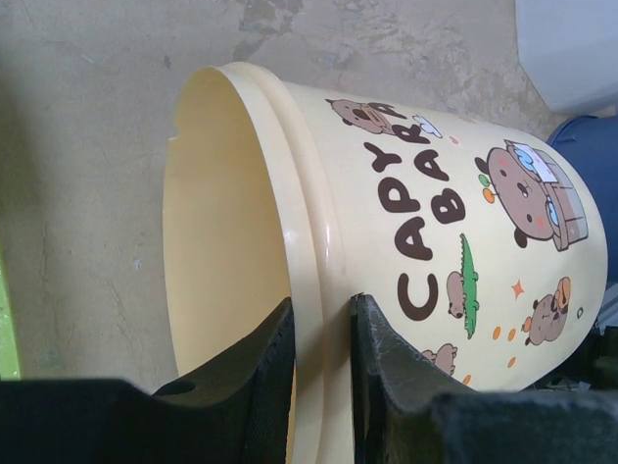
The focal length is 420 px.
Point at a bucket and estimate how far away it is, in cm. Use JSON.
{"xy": [344, 194], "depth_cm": 15.9}
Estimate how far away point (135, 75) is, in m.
0.315
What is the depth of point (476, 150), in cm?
22.3
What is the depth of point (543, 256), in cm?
22.3
